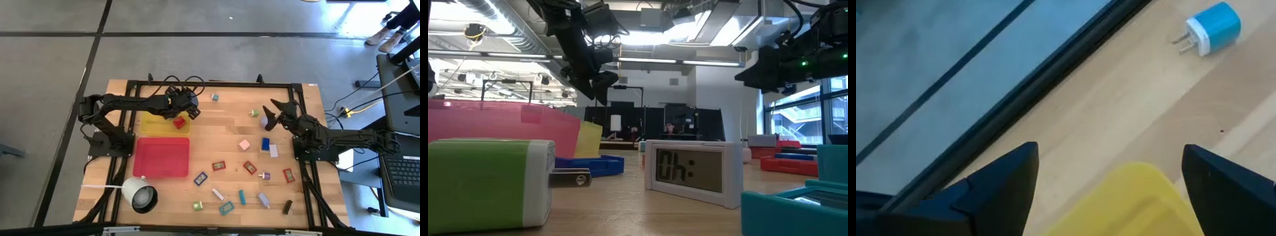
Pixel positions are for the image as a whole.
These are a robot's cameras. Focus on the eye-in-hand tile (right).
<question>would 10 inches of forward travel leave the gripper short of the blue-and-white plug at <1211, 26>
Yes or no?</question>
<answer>No.</answer>
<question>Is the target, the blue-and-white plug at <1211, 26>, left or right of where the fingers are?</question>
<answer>right</answer>
